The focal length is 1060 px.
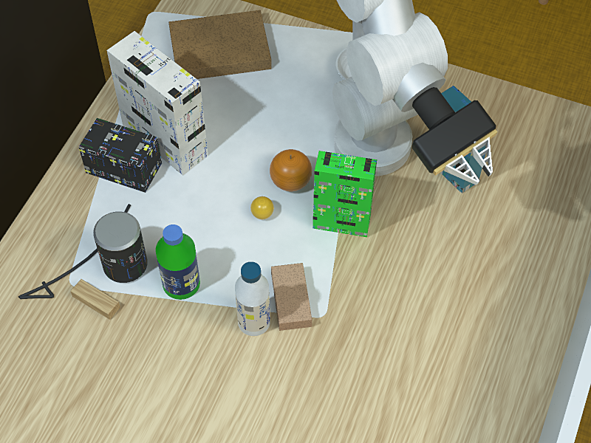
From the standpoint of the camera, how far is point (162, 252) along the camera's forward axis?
5.383 ft

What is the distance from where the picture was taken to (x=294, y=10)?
3120 millimetres

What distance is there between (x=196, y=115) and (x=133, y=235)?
24.6 cm

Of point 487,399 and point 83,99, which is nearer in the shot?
point 487,399

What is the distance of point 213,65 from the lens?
6.464 feet

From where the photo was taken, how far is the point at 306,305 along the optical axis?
1.699 meters

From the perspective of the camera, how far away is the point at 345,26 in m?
3.085

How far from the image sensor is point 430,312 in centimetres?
172.2

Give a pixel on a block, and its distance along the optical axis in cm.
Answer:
(95,299), 171.0 cm

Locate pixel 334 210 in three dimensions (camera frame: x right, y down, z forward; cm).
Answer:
(6.4, -1.8, 175.1)

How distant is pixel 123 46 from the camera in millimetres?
1763

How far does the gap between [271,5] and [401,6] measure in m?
1.617

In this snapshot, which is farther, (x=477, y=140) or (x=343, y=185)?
(x=343, y=185)

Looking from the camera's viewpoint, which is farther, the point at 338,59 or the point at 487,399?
the point at 338,59

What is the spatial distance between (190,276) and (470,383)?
1.547 ft

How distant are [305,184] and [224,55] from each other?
0.330 meters

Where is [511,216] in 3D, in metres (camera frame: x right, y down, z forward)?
(0.371, -0.008, 1.824)

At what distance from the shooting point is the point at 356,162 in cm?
167.6
